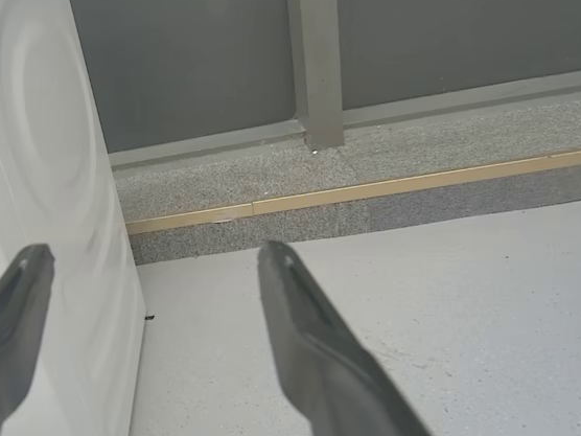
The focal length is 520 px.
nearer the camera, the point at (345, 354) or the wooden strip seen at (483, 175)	point at (345, 354)
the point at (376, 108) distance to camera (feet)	5.0
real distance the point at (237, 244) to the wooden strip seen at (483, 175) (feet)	1.8
